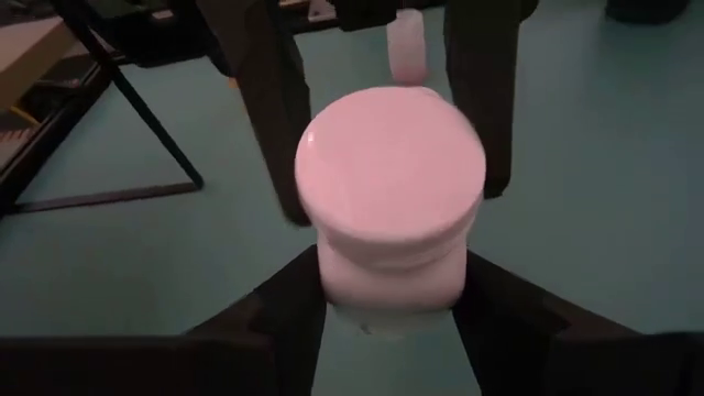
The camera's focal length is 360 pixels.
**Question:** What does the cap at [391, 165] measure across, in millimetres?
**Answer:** A grasp on the cap at [391, 165] requires a jaw opening of about 37 millimetres.

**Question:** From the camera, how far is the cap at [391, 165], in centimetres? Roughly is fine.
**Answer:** The cap at [391, 165] appears at a camera distance of 7 centimetres.

